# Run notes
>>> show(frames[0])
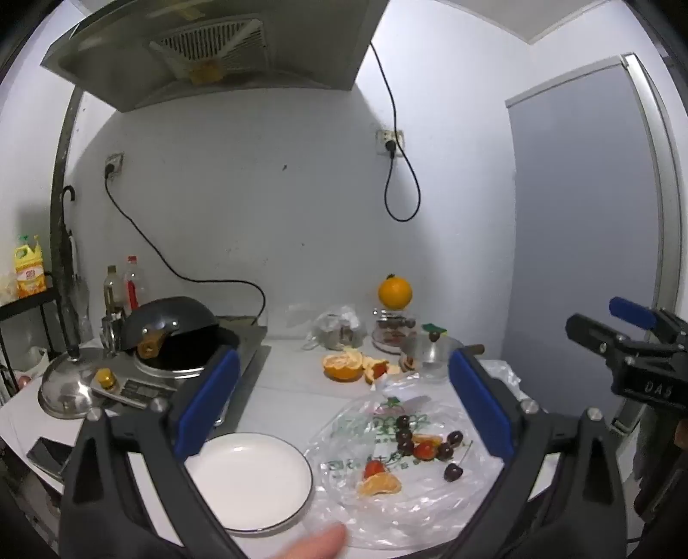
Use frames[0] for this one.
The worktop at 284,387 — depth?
21.4 in
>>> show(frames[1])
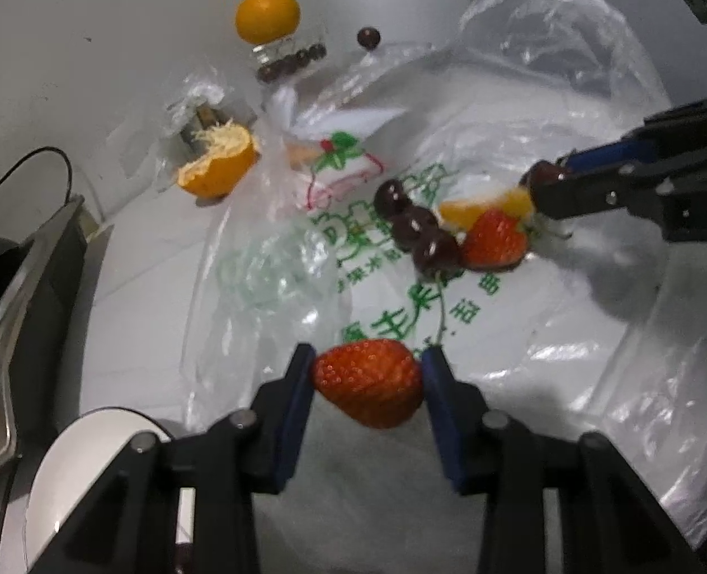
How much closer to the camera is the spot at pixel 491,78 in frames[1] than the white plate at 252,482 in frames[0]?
3.4 in
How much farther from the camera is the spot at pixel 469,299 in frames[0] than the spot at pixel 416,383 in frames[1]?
31.3 in
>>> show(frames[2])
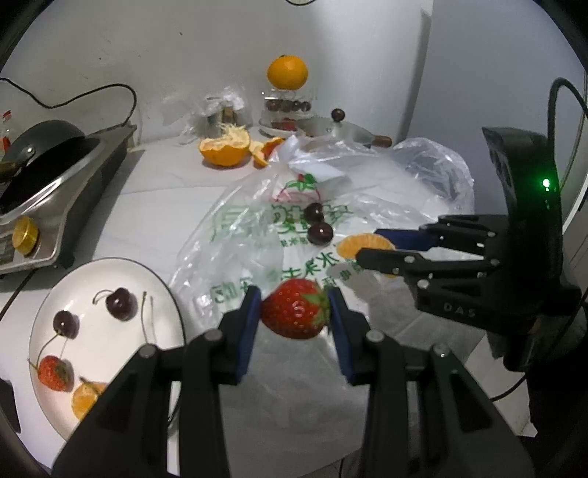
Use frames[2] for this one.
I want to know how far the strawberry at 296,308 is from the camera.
3.9 in
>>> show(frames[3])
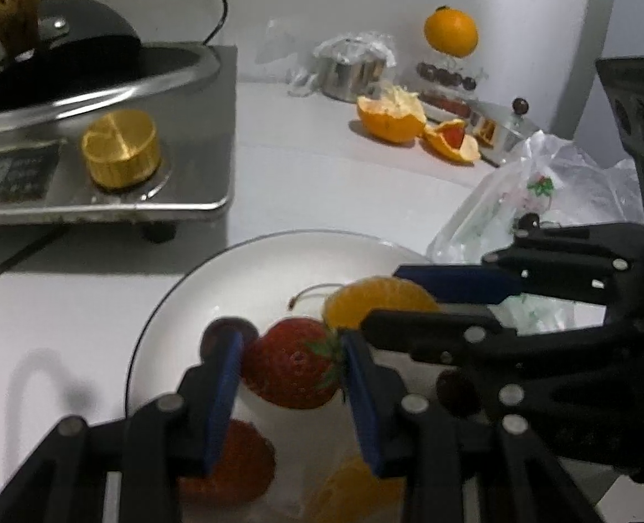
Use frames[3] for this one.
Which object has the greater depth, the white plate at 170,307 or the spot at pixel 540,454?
the white plate at 170,307
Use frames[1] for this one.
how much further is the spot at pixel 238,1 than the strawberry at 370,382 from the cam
11.8 in
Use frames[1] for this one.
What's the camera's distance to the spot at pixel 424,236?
7.1 in
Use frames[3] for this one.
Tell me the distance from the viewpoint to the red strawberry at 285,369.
3.9 in
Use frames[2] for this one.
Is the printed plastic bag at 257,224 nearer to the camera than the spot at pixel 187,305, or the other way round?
the spot at pixel 187,305
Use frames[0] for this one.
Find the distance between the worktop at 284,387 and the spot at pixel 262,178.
23.3 in
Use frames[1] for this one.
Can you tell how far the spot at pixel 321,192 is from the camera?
7.7 in
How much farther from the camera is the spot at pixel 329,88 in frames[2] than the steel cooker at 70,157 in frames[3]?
17.8 in
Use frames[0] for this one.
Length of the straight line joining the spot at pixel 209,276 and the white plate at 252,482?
25.1 in
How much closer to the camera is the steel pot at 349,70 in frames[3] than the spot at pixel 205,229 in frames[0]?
10.0 in
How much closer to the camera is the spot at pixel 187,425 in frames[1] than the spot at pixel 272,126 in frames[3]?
9.1 in
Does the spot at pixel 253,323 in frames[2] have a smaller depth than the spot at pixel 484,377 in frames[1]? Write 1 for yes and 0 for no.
1
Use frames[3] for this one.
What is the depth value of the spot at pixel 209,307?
6.1 in
